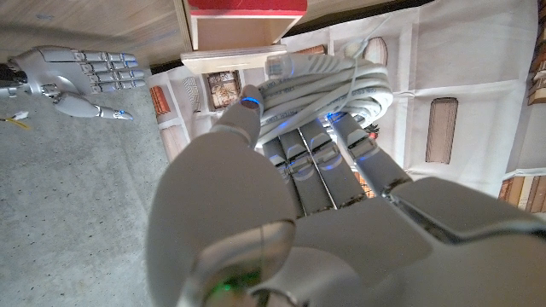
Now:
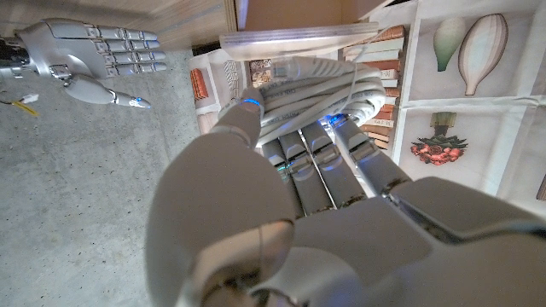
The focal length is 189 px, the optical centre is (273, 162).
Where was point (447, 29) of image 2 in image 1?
[351, 47]
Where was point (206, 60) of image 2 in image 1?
[166, 78]
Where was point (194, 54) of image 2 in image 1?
[152, 72]
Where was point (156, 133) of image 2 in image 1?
[117, 151]
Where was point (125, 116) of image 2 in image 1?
[82, 136]
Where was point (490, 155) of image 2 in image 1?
[394, 135]
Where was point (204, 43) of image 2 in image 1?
[162, 62]
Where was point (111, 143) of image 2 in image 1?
[66, 165]
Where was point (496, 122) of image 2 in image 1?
[393, 110]
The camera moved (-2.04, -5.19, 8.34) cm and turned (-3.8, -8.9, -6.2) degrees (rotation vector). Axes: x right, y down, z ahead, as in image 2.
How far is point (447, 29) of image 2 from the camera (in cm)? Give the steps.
In image 1: (351, 47)
Lens distortion: small, but non-square pixels can throw off triangulation
Estimated depth: about 36.5 cm
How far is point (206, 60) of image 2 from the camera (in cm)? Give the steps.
In image 1: (166, 78)
Lens distortion: small, but non-square pixels can throw off triangulation
Estimated depth: about 77.2 cm
